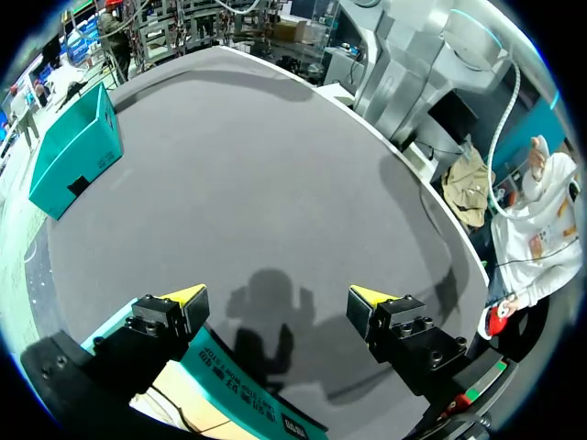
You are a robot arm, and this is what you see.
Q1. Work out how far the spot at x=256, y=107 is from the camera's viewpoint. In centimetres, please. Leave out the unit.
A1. 46.3

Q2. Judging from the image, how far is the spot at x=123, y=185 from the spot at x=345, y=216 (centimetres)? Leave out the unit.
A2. 49.2

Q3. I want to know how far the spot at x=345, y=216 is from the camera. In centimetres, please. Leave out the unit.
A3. 36.8

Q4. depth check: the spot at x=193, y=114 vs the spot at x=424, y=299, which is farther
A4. spot at x=193, y=114

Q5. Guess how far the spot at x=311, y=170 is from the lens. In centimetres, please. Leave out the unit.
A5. 39.9

